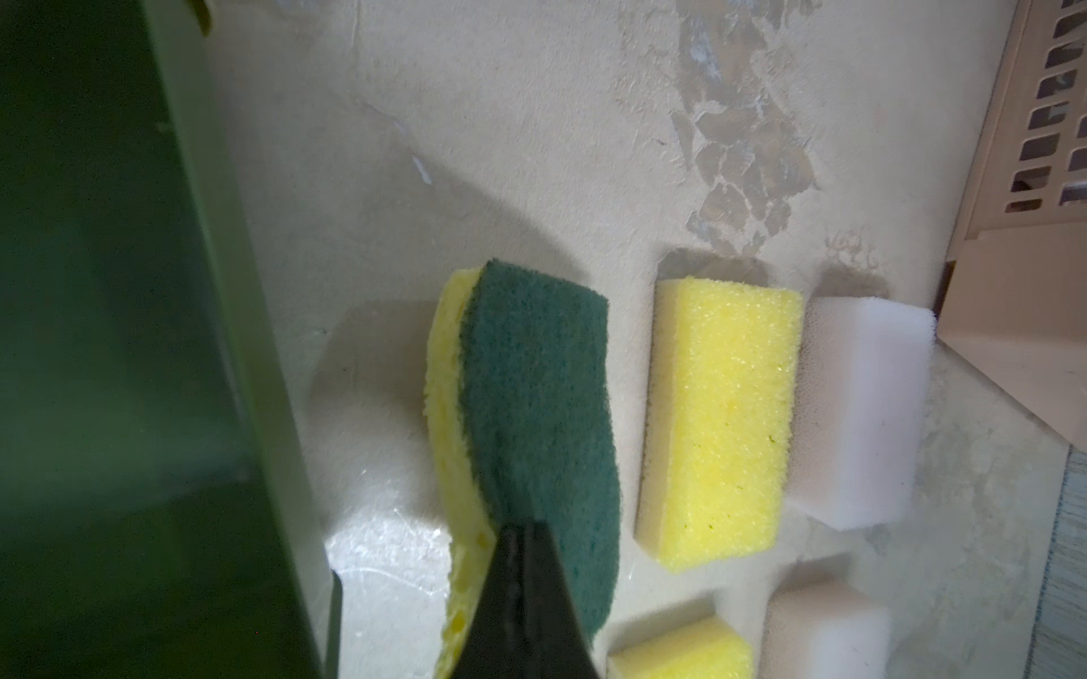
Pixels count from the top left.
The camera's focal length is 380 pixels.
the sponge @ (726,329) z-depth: 15.9 cm
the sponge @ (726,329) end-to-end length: 11.3 cm
